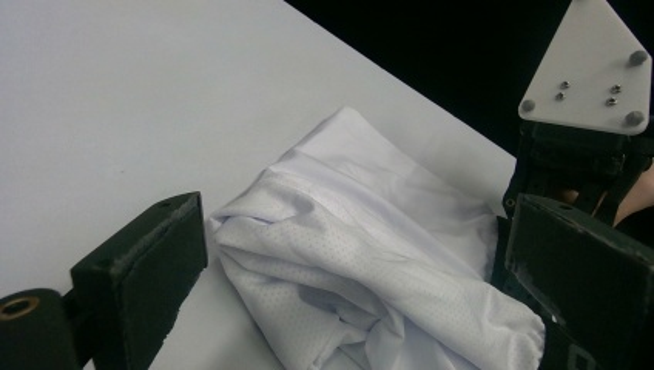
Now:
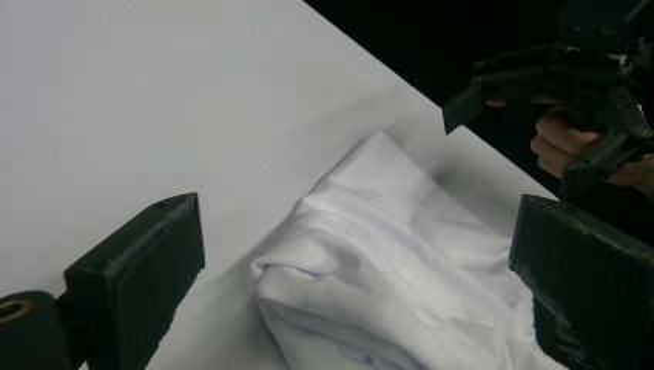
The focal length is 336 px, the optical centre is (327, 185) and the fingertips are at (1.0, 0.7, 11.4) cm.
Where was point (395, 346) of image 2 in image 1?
[356, 282]
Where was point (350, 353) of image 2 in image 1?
[312, 301]
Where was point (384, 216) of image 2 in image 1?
[351, 182]
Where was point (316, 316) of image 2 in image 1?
[274, 259]
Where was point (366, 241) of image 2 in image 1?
[328, 199]
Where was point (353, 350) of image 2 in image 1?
[315, 297]
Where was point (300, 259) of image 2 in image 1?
[257, 209]
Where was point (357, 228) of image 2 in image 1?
[319, 189]
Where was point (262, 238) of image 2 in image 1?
[226, 203]
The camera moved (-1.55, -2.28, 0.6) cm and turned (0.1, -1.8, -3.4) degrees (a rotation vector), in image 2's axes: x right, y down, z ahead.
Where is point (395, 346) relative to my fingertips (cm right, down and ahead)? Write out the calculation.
In image 1: (356, 282)
Lens distortion: small
Corrected for the turn = (356, 282) rotated by (-0.1, 1.8, 3.4) degrees = (361, 285)
Disparity in y = 285 - 346 = -61 px
Pixels from centre = 285 - 185 = 100 px
Depth = (focal length × move down - pixels from centre × move ahead) / disparity = (336 × (-2.28) - 100 × 0.6) / (-61) = (-766.08 - 60) / (-61) = -826.08 / (-61) = 13.5 cm
Right of the camera = (x - centre x) × depth / focal length = (395 - 327) × 13.5 / 336 = 2.7 cm
Down from the camera = (y - centre y) × depth / focal length = (346 - 185) × 13.5 / 336 = 6.5 cm
Offset = (right, down, depth) - fingertips = (2.7, 6.5, 13.5) - (1.0, 0.7, 11.4) = (1.7, 5.8, 2.1) cm
Between the fingers? no
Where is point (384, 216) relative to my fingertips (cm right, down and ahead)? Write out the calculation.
In image 1: (351, 182)
Lens distortion: small
Corrected for the turn = (351, 182) rotated by (-0.1, 1.8, 3.4) degrees = (362, 184)
Disparity in y = 184 - 216 = -32 px
Pixels from centre = 184 - 185 = -1 px
Depth = (focal length × move down - pixels from centre × move ahead) / disparity = (336 × (-2.28) - (-1) × 0.6) / (-32) = (-766.08 - (-0.6)) / (-32) = -765.48 / (-32) = 23.9 cm
Right of the camera = (x - centre x) × depth / focal length = (384 - 327) × 23.9 / 336 = 4.1 cm
Down from the camera = (y - centre y) × depth / focal length = (216 - 185) × 23.9 / 336 = 2.2 cm
Offset = (right, down, depth) - fingertips = (4.1, 2.2, 23.9) - (1.0, 0.7, 11.4) = (3.1, 1.5, 12.5) cm
Between the fingers? no
